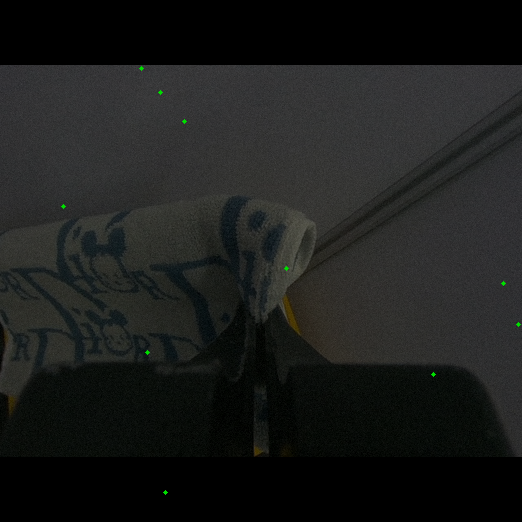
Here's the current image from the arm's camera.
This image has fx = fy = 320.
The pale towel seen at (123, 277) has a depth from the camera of 14.6 cm.
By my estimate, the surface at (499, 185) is 32.6 cm from the camera.
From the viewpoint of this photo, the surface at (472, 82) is 26.2 cm away.
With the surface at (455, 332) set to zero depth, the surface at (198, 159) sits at -11.8 cm.
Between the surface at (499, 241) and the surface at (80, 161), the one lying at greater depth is the surface at (499, 241).
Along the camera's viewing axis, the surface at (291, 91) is 21.4 cm out.
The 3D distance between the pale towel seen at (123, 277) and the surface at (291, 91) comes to 16.2 cm.
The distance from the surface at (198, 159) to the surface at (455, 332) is 33.8 cm.
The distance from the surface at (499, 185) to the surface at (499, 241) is 5.7 cm.
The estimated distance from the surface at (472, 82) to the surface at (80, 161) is 31.2 cm.
